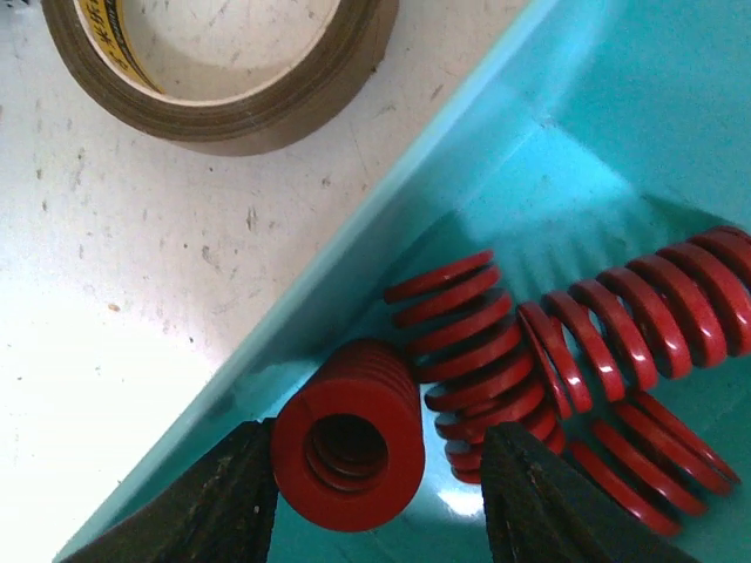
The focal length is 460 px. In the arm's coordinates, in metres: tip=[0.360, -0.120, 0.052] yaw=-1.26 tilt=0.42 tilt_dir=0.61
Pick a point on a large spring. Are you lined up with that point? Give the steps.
Large spring: at (471, 351)
Spot straight below the gripper: (386, 447)
Gap right in the image ≈ 0.018 m
Gap up in the image ≈ 0.018 m
Image right, in the arm's axes = (cos(yaw), sin(yaw)) = (cos(-1.26), sin(-1.26)) = (0.306, -0.952)
Image up, in the arm's axes = (-sin(yaw), cos(yaw)) = (0.952, 0.306)
Move = gap right × image right + gap up × image up = 0.018 × (0.306, -0.952) + 0.018 × (0.952, 0.306) = (0.023, -0.012) m
Target = tip + move = (0.360, -0.120) + (0.023, -0.012) = (0.383, -0.132) m
Distance to move = √(0.023² + (-0.012)²) = 0.026 m
Lined up (within 0.02 m)? 0.026 ≥ 0.02, so no
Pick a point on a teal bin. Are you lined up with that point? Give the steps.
Teal bin: at (590, 147)
Spot straight below the gripper: (386, 447)
Gap right in the image ≈ 0.050 m
Gap up in the image ≈ 0.069 m
Image right, in the arm's axes = (cos(yaw), sin(yaw)) = (cos(-1.26), sin(-1.26)) = (0.306, -0.952)
Image up, in the arm's axes = (-sin(yaw), cos(yaw)) = (0.952, 0.306)
Move = gap right × image right + gap up × image up = 0.050 × (0.306, -0.952) + 0.069 × (0.952, 0.306) = (0.081, -0.026) m
Target = tip + move = (0.360, -0.120) + (0.081, -0.026) = (0.441, -0.146) m
Distance to move = √(0.081² + (-0.026)²) = 0.085 m
Lined up (within 0.02 m)? 0.085 ≥ 0.02, so no
